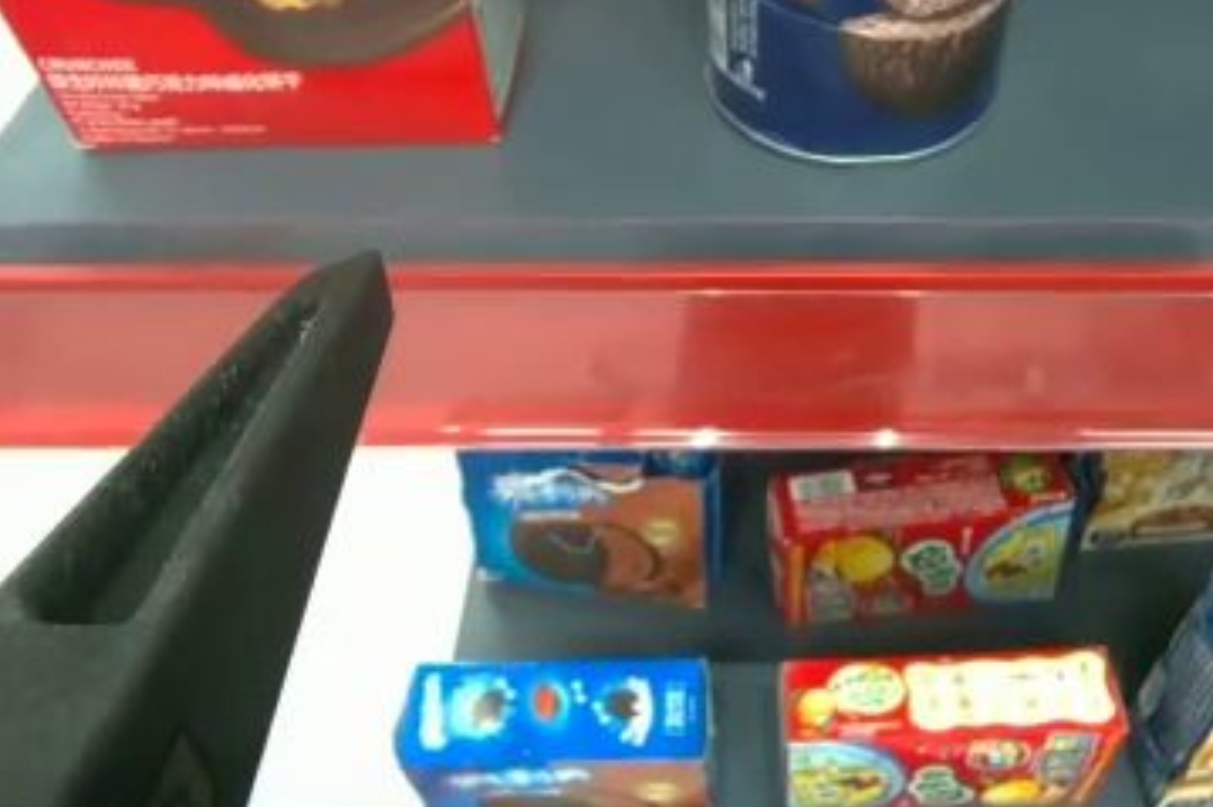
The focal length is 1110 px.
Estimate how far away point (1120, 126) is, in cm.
23.6
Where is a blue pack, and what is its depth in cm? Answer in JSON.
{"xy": [599, 521], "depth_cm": 55.4}
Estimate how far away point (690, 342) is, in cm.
22.2
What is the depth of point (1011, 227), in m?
0.22
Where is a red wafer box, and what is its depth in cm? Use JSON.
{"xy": [920, 734], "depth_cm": 47.0}
